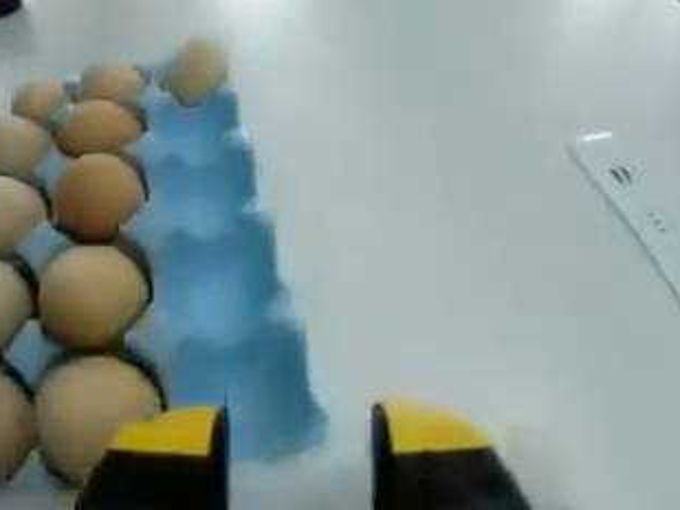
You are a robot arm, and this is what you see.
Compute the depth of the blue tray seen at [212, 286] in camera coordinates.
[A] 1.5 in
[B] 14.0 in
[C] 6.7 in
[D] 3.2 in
[C] 6.7 in

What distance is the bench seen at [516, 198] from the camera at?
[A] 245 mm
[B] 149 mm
[A] 245 mm

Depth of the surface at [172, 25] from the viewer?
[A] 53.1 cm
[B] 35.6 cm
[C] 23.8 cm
[B] 35.6 cm

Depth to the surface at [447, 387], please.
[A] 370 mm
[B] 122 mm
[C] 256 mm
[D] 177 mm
[D] 177 mm

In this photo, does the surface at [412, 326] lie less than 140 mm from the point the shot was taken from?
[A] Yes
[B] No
[B] No

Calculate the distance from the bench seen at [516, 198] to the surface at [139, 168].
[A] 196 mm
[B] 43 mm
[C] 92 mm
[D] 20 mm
[A] 196 mm

